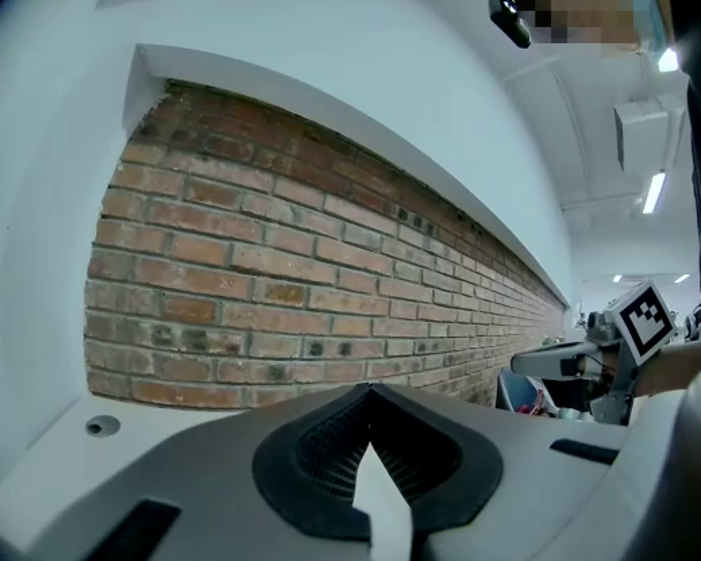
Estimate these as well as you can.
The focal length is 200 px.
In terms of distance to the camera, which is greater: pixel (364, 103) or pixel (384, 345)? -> pixel (384, 345)
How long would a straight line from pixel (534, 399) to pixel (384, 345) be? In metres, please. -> 0.935
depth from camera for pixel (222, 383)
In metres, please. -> 0.361
